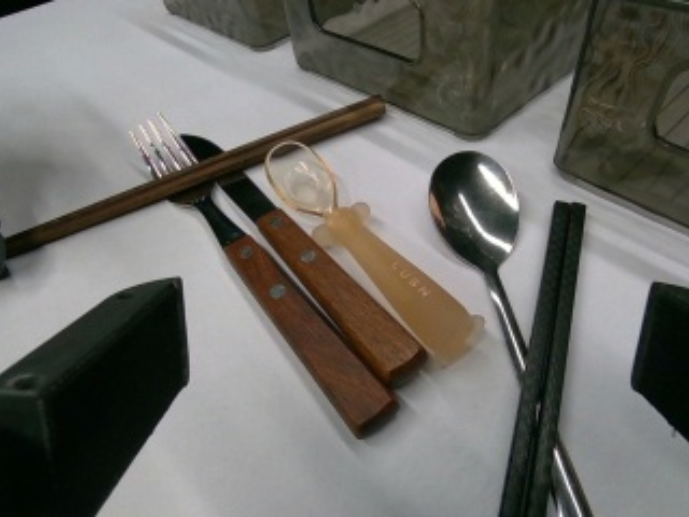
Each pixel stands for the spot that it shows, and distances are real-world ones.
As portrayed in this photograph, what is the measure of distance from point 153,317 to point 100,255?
0.16 meters

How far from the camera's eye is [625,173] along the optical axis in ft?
0.59

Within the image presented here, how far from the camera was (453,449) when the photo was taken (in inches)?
5.36

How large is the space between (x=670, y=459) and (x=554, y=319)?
1.97 inches

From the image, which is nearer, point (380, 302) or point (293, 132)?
point (380, 302)

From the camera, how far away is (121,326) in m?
0.07

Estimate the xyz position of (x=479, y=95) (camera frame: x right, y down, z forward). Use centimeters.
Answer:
(6.3, -7.6, 21.5)

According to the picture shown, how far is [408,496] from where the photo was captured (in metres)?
0.13

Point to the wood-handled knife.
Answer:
(336, 285)

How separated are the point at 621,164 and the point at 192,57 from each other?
0.30 meters

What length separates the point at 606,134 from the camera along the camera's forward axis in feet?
0.58

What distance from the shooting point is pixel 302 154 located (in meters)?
0.24

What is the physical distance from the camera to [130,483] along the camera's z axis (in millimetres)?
143

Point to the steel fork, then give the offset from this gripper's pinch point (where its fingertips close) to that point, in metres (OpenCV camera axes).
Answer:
(164, 151), offset (-0.114, -0.066, 0.154)

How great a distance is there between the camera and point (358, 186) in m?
0.22

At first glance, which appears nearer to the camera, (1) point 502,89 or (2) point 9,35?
(1) point 502,89

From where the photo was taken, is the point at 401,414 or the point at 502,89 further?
the point at 502,89

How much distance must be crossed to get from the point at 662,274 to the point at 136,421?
17.4 centimetres

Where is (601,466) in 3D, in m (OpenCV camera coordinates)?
(0.071, 0.058, 0.126)
